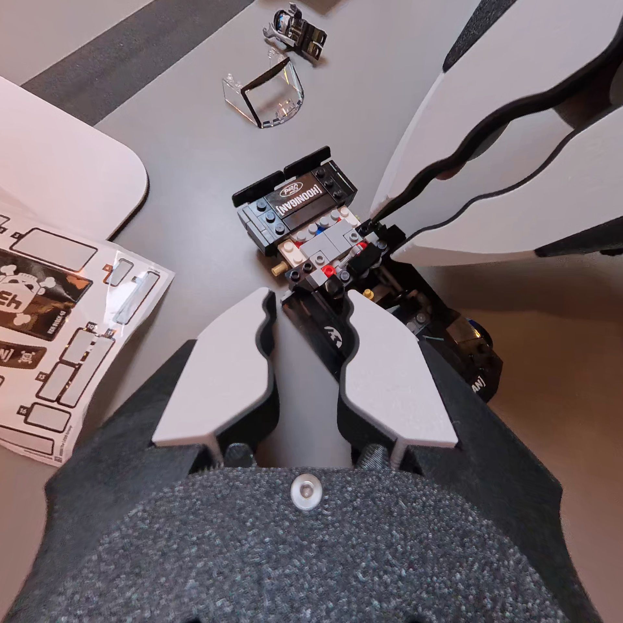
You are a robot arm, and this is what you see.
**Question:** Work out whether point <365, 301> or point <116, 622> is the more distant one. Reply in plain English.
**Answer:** Point <365, 301> is further away.

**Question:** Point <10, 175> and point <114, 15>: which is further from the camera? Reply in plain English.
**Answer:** Probably point <114, 15>.

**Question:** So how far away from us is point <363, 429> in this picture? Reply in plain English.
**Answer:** Around 2.7 in.

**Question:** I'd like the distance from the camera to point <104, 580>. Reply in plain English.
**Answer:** Its depth is about 1.5 in.

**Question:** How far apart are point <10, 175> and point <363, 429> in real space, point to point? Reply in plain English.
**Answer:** roughly 8.5 in

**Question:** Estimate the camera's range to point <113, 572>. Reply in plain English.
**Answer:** Approximately 1.6 in.

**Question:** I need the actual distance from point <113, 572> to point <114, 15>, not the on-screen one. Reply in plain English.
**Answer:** Close to 12.0 in.

